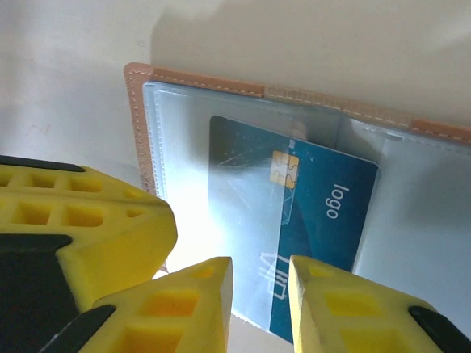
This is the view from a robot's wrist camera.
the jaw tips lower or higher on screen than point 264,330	higher
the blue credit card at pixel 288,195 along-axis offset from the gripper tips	13 millimeters
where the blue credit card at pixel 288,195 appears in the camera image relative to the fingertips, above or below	above
